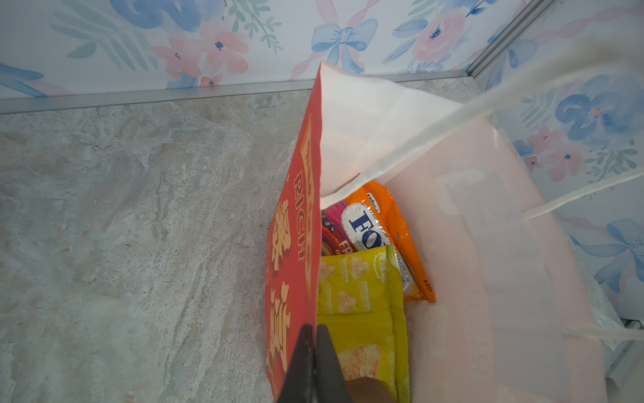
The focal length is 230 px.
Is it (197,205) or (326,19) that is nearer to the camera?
(197,205)

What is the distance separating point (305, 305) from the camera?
3.75 inches

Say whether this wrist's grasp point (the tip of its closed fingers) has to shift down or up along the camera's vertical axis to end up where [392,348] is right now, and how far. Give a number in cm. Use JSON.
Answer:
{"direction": "down", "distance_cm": 7.3}

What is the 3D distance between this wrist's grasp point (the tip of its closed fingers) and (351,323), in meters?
0.136

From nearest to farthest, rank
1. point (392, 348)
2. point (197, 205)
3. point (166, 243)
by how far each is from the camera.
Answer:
point (392, 348) → point (166, 243) → point (197, 205)

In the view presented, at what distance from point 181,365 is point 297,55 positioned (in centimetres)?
50.4

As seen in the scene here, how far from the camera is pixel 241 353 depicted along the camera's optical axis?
0.966 ft

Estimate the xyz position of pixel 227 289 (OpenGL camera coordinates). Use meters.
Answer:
(-0.125, -0.108, -0.313)

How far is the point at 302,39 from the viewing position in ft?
1.379

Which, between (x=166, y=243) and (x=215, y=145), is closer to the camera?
(x=166, y=243)

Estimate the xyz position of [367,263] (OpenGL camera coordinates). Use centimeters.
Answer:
(5.0, -5.3, -22.2)

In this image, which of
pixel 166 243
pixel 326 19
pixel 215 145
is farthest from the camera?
pixel 326 19

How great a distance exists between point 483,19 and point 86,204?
0.869 meters

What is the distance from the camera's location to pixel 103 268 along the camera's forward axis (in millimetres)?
282

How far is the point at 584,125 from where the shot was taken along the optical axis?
1.781 ft

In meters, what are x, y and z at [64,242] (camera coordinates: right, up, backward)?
(-0.313, -0.042, -0.280)

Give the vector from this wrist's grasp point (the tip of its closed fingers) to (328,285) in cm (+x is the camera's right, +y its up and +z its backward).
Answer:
(1.2, -2.5, -13.6)

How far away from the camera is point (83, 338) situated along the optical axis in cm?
25.6

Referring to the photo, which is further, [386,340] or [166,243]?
[166,243]

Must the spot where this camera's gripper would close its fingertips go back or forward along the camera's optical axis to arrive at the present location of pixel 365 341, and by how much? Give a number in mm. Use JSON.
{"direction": "forward", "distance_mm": 118}

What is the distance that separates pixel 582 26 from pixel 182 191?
0.895 metres

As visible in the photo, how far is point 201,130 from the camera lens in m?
0.378

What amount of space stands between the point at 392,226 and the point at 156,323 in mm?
304

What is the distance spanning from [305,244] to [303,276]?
1.3cm

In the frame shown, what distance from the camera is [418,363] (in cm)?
21.2

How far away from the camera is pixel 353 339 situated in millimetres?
213

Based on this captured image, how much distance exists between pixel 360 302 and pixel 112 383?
11.43 inches
